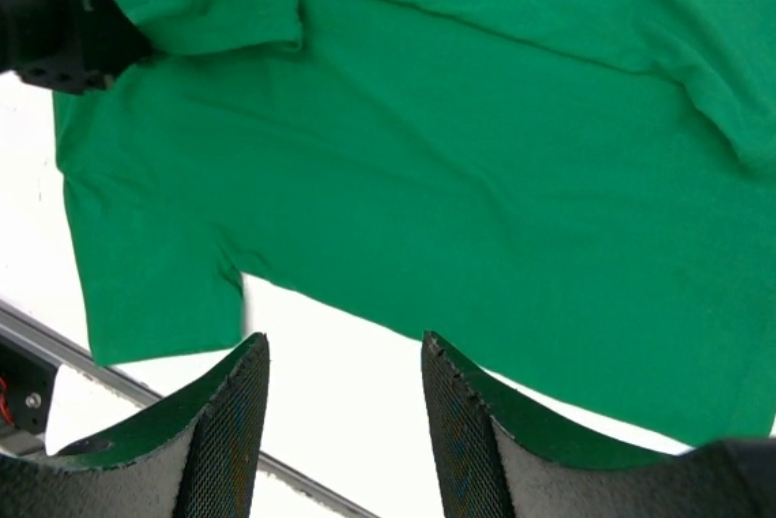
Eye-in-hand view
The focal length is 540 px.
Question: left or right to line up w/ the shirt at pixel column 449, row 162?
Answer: right

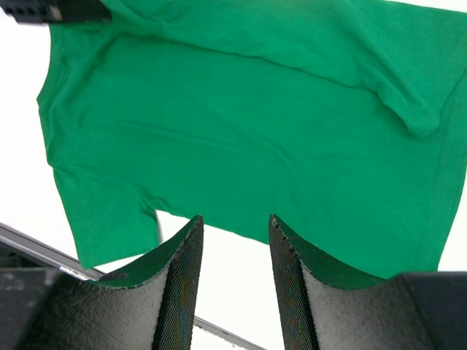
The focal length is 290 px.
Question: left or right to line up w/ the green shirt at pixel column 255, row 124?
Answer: right

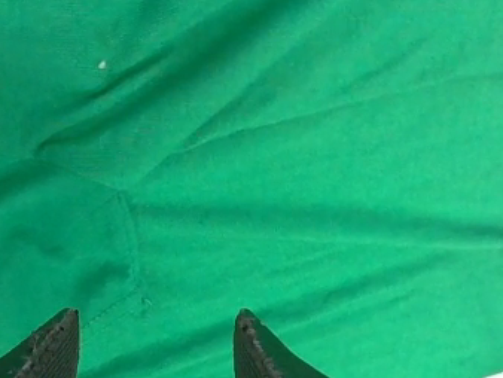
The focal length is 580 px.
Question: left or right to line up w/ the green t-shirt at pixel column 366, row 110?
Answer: right

